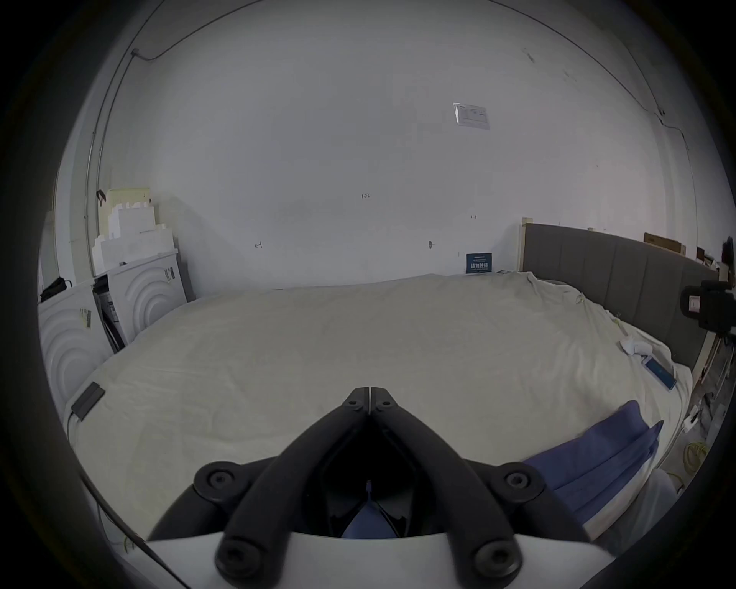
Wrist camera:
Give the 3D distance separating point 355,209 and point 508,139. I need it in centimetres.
A string stretched from point 355,209 to point 508,139 would measure 107.5cm.
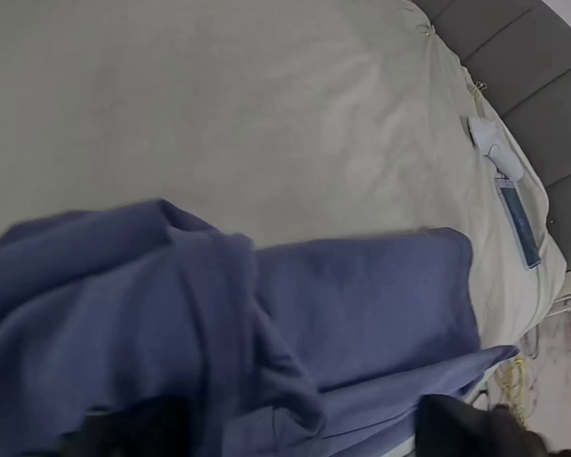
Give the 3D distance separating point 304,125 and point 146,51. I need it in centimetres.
A string stretched from point 304,125 to point 146,51 would measure 13.6cm.
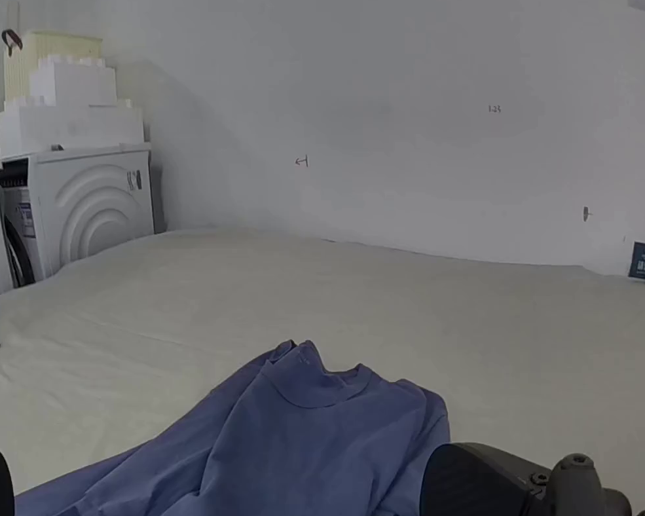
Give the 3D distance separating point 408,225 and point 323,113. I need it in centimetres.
A string stretched from point 408,225 to point 323,113 would measure 46.3cm.
